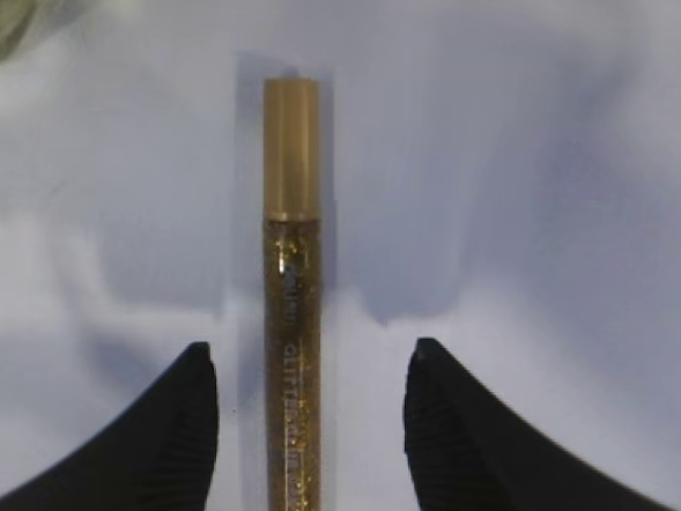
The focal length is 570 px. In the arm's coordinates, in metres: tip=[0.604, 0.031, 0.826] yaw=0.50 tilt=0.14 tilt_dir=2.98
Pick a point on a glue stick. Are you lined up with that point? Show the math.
Glue stick: pixel (290, 305)
Going straight down, the gripper lands at: (314, 319)
Error right in the picture ≈ -0.006 m
Error up in the picture ≈ 0.003 m
Picture right, in the arm's axes = (cos(yaw), sin(yaw)) = (cos(0.50), sin(0.50)) = (0.878, 0.479)
Picture up, in the arm's axes = (-sin(yaw), cos(yaw)) = (-0.479, 0.878)
Move = error right × picture right + error up × picture up = -0.006 × (0.878, 0.479) + 0.003 × (-0.479, 0.878) = (-0.007, 0.000) m
New position = tip + move = (0.604, 0.031) + (-0.007, 0.000) = (0.597, 0.031) m
Length of the move = √((-0.007)² + 0.000²) = 0.007 m
Lined up (within 0.02 m)? 0.007 < 0.02, so yes
